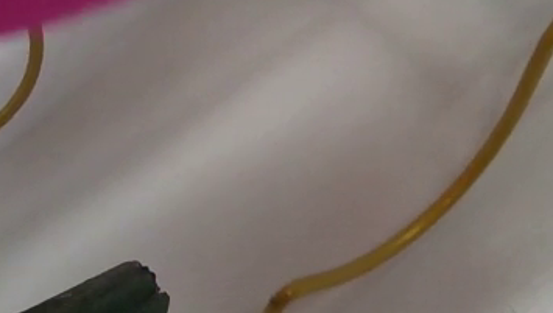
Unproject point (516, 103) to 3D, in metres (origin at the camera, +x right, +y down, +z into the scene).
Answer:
(0.070, -0.016, 0.190)

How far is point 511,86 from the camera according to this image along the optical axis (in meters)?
0.22

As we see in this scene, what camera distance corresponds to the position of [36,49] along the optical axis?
0.30 m

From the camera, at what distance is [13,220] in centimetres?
26.8

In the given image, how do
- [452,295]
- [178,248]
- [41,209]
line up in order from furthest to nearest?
1. [41,209]
2. [178,248]
3. [452,295]

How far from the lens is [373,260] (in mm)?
211

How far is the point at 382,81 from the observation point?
235 millimetres

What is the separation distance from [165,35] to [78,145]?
0.05 metres

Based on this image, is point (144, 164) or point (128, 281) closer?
point (128, 281)

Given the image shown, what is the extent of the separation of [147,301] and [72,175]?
0.440 ft

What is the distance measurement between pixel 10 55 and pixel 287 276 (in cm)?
16.1

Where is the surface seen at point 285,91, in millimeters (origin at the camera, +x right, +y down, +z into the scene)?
(4, -23, 248)

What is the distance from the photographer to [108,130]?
0.27 meters

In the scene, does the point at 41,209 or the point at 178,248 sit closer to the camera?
the point at 178,248

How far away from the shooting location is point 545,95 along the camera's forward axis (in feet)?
0.69

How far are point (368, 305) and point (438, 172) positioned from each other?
4.9 centimetres

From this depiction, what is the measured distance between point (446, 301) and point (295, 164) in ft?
0.23

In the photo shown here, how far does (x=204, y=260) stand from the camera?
0.23 metres

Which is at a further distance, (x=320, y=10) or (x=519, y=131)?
(x=320, y=10)

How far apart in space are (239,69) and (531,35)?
0.349 feet

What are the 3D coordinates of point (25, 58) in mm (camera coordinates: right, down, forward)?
(-101, -40, 299)

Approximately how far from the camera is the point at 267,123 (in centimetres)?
24.5

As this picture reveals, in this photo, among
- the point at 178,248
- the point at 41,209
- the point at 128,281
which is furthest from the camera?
the point at 41,209
